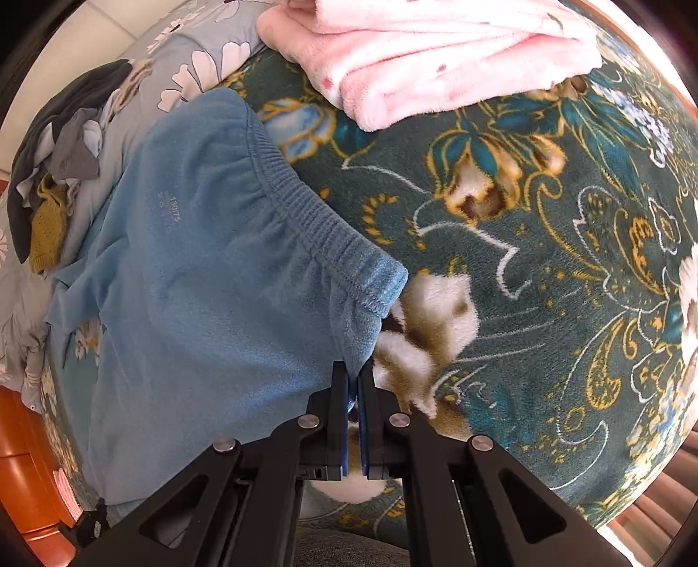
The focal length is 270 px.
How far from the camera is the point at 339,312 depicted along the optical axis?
0.132 m

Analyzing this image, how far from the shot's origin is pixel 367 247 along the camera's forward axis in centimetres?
13.0

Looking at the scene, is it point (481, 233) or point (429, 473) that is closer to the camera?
point (429, 473)

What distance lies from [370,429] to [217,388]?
4.91 inches

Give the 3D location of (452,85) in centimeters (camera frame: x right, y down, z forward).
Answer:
(7.1, -14.5, 12.7)

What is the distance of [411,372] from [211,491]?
11.6 cm

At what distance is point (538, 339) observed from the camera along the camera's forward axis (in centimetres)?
12.1

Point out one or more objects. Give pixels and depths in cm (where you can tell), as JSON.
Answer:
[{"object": "folded pink fleece", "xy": [436, 52]}, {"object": "grey floral sheet", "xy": [192, 57]}, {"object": "teal floral blanket", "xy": [545, 305], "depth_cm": 12.1}]

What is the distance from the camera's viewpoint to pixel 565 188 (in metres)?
0.118

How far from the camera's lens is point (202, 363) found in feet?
0.531

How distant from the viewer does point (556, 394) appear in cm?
11.4

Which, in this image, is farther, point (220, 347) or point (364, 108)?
point (220, 347)

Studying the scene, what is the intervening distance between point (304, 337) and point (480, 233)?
0.374 feet

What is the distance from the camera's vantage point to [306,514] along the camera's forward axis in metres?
0.150

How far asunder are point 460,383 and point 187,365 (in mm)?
182

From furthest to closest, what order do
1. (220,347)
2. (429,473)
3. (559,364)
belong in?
(220,347)
(559,364)
(429,473)

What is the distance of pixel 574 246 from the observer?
115mm

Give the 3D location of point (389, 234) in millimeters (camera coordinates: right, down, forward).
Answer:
(24, -37, 148)
